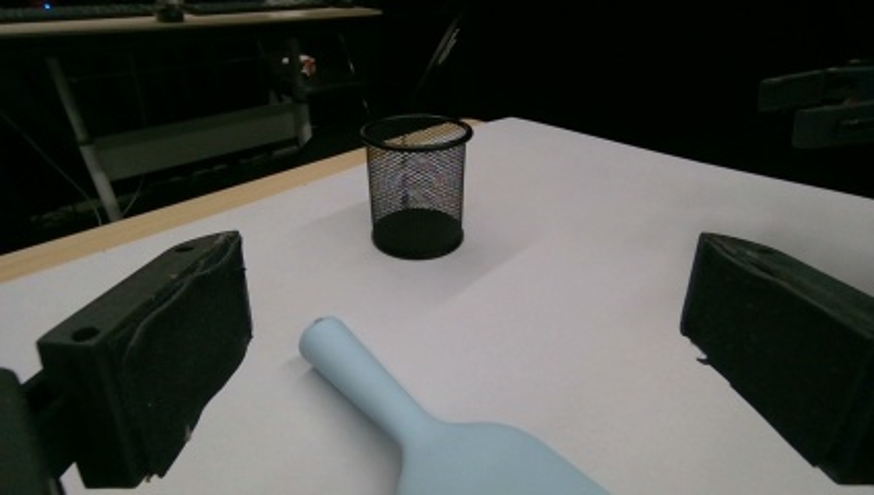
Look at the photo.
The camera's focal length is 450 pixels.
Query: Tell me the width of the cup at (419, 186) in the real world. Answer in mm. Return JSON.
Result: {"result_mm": 75}
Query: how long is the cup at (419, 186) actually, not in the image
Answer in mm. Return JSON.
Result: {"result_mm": 127}
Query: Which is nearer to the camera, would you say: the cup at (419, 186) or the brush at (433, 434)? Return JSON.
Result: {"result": "brush"}
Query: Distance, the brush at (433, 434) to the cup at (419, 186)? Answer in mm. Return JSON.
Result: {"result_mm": 198}
